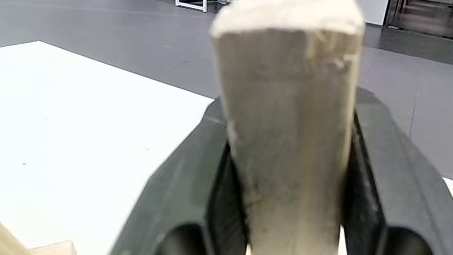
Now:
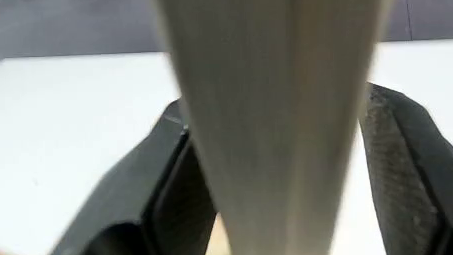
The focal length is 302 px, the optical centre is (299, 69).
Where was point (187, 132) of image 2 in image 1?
on the gripper
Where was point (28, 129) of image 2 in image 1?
[34, 117]
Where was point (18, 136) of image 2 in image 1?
[22, 120]
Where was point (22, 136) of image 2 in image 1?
[26, 122]
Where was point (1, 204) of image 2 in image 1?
out of view
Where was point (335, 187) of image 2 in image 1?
on the gripper
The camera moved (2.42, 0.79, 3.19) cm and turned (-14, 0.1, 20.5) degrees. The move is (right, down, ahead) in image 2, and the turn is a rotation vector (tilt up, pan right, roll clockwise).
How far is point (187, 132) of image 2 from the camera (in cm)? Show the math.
Match in image 1: it moves with the camera, so can't triangulate
Estimated depth ≈ 6.6 cm
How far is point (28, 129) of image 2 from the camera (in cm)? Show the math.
Match in image 1: (34, 117)
Lens distortion: small
With the camera's turn undone = (34, 117) rotated by (14, -0.1, -20.5) degrees = (64, 130)
Parallax in x = 64 − 28 = 36 px
Pixels from centre = 64 − 299 = -235 px
Depth = (focal length × move right − pixels from centre × move ahead) ÷ parallax = (302 × 2.42 − (-235) × 3.19) ÷ 36 = (730.84 − (-749.65)) ÷ 36 = 1480.49 ÷ 36 = 41.1 cm
